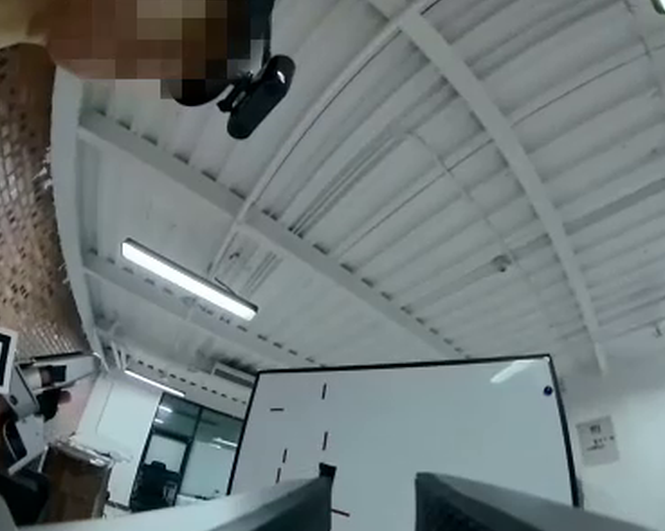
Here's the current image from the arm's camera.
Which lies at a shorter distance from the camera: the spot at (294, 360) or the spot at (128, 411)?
Should be the spot at (294, 360).

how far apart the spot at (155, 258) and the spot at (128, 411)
The distance is about 5.29m.

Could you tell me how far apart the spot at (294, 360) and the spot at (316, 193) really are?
My estimate is 2.69m.

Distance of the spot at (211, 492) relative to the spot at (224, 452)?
My estimate is 1.04m.

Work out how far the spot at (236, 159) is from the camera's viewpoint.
I'd estimate 1.90m.

